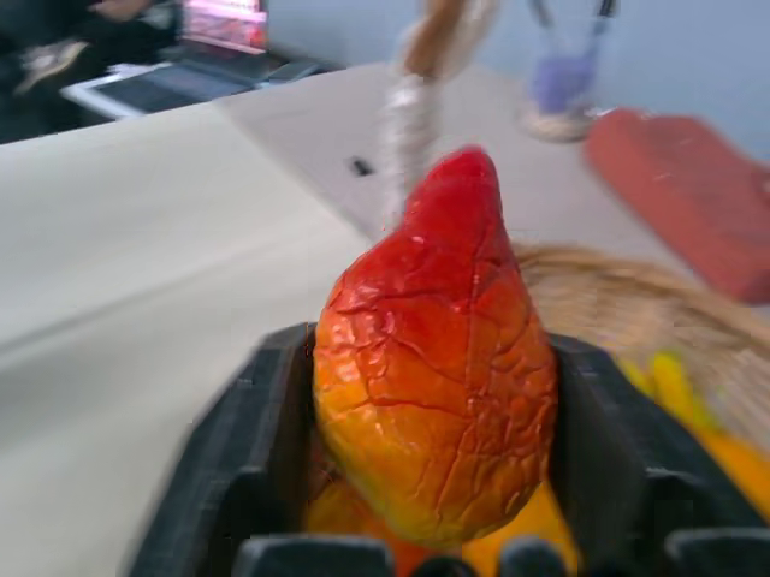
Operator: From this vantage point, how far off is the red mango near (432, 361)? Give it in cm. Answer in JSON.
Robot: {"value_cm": 7.1}
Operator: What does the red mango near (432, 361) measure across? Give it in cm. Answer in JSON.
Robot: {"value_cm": 3.9}
